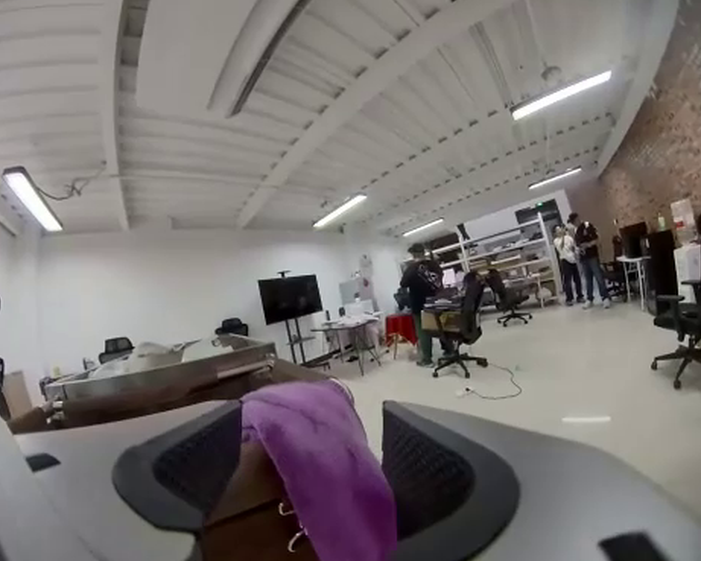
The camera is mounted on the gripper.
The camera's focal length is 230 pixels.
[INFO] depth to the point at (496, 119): 2.4 metres
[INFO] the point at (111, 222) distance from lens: 2.1 metres
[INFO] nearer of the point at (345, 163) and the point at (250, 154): the point at (250, 154)
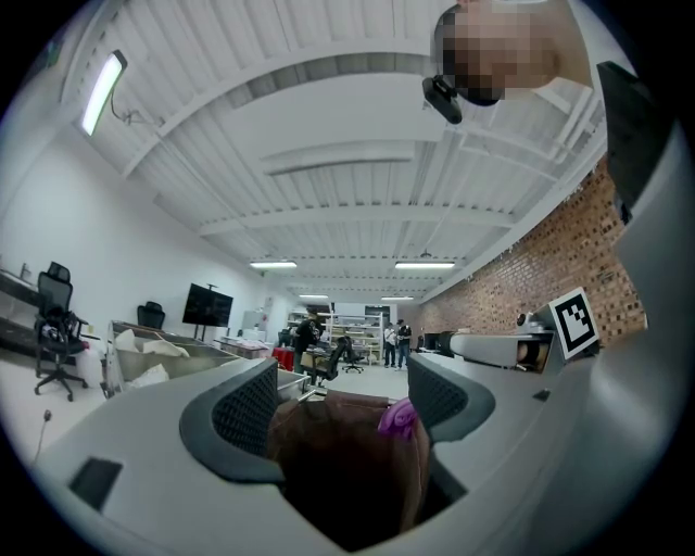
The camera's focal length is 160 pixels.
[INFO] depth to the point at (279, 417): 0.3 metres
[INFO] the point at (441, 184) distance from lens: 1.7 metres
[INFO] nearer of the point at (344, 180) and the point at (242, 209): the point at (344, 180)
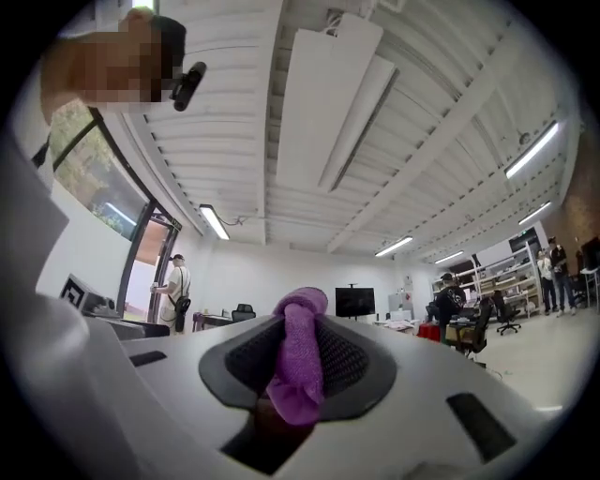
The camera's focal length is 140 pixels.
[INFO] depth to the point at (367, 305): 3.4 metres
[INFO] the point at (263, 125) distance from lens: 1.1 metres
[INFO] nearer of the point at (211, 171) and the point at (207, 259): the point at (211, 171)
